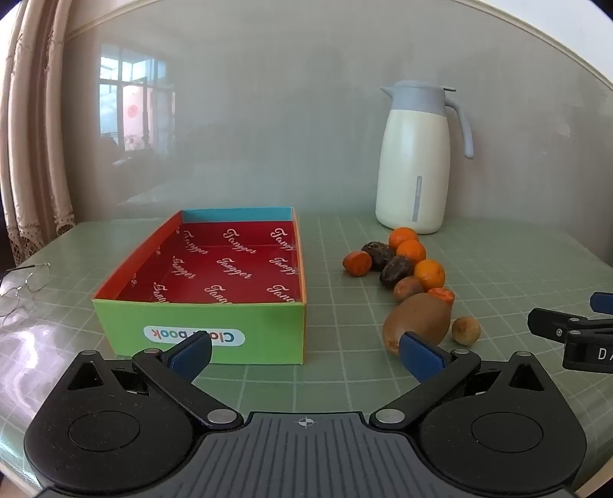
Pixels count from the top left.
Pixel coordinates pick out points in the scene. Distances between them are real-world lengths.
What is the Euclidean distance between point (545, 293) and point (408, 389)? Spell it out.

twenty-eight centimetres

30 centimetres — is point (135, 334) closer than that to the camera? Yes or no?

yes

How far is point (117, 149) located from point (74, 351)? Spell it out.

fifty-two centimetres

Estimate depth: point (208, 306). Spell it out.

eighteen centimetres

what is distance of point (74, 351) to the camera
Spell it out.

nineteen centimetres

